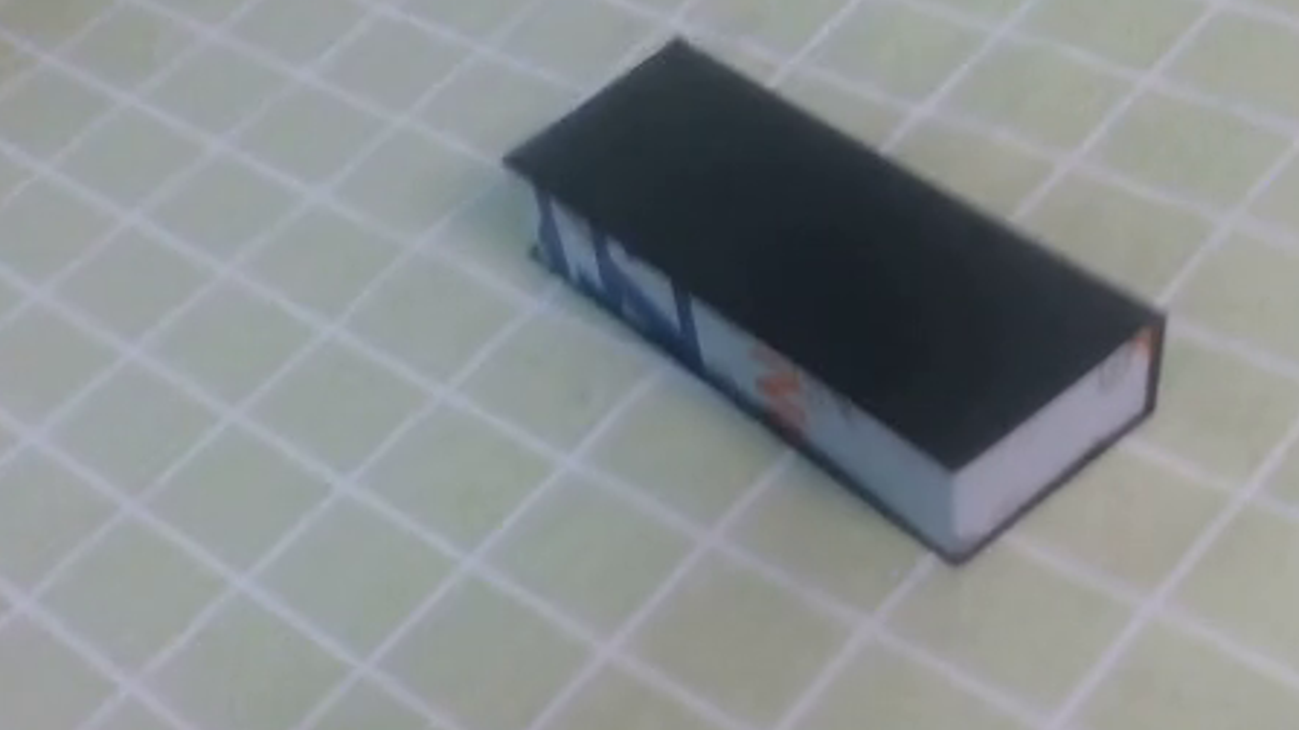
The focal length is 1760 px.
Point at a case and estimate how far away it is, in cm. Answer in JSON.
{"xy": [844, 286], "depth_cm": 43.8}
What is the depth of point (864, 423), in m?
0.420
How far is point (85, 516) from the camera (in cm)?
48.9
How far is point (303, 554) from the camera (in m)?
0.465
